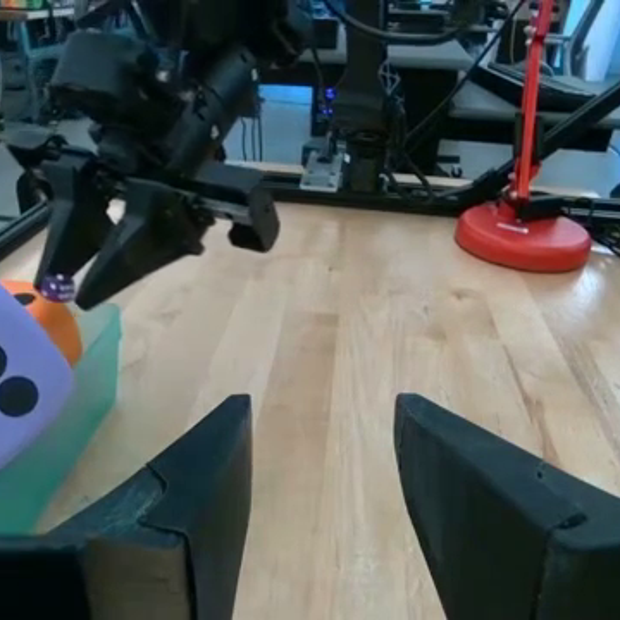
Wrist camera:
**I need the distance from the fingertips to the tiny purple die located at (x=54, y=286).
[A] 25 cm [B] 10 cm [C] 16 cm [D] 6 cm**
[A] 25 cm

